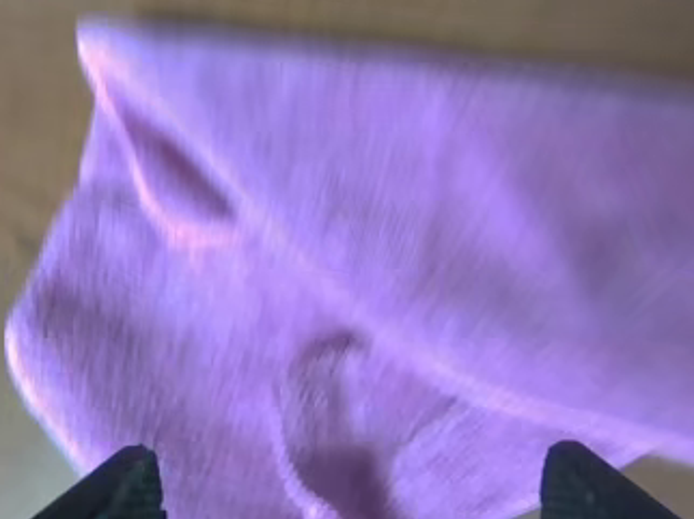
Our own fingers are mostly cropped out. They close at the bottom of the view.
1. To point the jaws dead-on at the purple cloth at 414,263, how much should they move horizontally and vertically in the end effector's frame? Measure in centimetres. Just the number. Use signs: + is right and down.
[2.3, 3.1]
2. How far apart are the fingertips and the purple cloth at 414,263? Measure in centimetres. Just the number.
13.9
